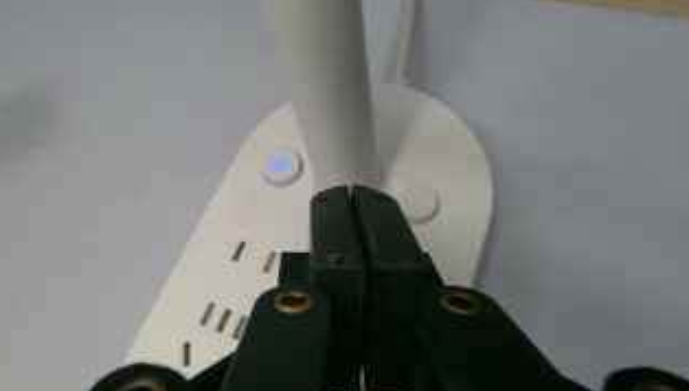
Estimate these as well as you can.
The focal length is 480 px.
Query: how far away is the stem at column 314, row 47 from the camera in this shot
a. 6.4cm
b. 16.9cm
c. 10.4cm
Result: c
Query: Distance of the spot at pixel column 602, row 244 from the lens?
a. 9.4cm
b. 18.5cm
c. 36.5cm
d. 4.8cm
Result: b
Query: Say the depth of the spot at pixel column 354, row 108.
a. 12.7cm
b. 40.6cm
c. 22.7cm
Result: a
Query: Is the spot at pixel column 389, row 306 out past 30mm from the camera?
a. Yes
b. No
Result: a
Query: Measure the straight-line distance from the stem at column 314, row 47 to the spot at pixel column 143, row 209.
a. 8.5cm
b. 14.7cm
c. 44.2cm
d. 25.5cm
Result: b
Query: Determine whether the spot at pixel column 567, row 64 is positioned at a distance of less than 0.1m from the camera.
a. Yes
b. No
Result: b
